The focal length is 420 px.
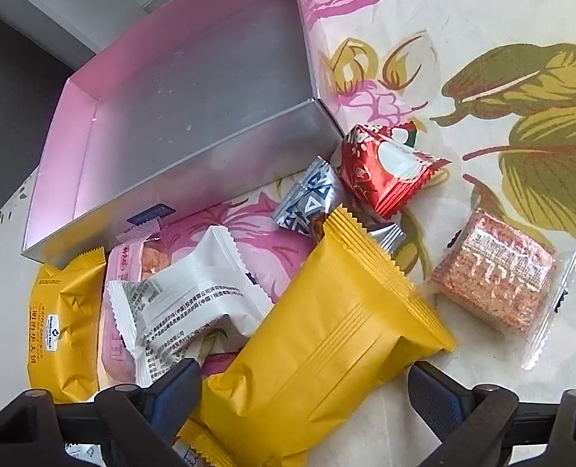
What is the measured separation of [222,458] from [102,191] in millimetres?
240

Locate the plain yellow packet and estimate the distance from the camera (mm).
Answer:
(320, 337), 141 mm

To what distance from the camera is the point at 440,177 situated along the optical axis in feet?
0.605

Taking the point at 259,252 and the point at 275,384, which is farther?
the point at 259,252

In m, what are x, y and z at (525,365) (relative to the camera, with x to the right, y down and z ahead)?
(0.093, 0.050, 0.137)

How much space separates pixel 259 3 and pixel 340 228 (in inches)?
9.71

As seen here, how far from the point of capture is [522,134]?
0.171 metres

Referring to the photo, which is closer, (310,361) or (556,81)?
(310,361)

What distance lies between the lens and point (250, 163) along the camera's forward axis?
0.212m

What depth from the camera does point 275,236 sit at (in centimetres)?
21.4

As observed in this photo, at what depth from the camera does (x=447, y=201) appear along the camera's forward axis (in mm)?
178

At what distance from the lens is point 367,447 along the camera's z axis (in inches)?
6.09

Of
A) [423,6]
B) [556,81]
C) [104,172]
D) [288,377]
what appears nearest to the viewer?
[288,377]

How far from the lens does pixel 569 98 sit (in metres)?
0.164

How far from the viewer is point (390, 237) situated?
0.180 meters

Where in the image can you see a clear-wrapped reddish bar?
(499, 284)

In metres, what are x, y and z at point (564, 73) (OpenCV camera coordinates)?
(0.141, -0.087, 0.169)

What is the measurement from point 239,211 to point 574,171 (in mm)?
175

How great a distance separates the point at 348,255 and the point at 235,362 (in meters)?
0.059
